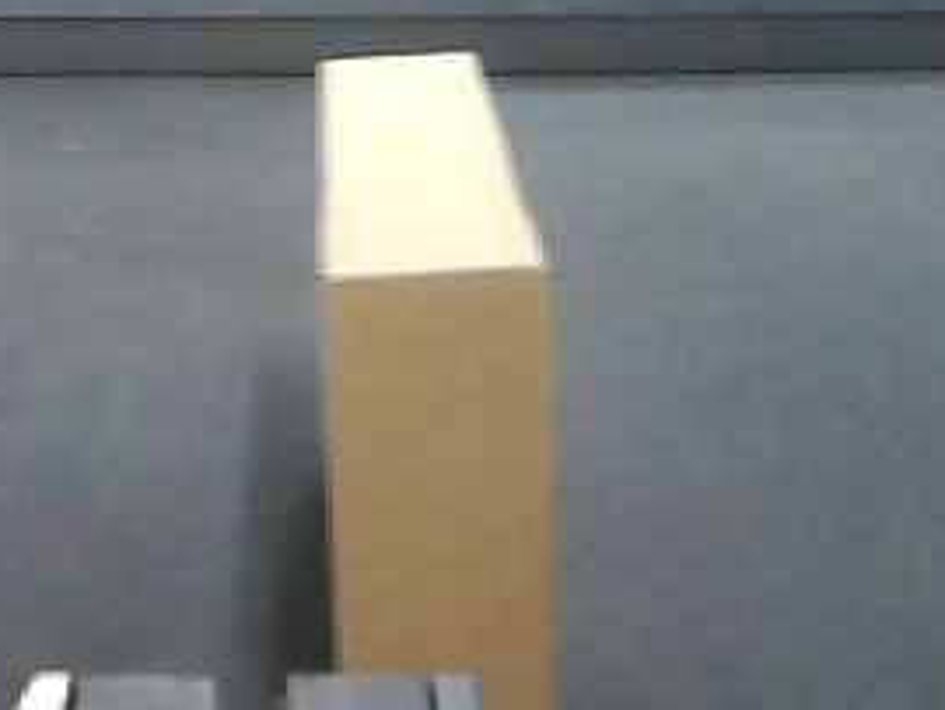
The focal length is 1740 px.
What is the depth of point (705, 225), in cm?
88.1
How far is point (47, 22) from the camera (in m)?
1.087
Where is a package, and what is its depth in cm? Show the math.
Position in the image: (435, 267)
Edges: (327, 424), (547, 424)
Size in pixels = 547 - 327 = 220 px
Actual size ≈ 5.0 cm
Distance = focal length × actual size / size in pixels = 1740 × 5.0 / 220 = 39.5 cm
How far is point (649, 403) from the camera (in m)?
0.683
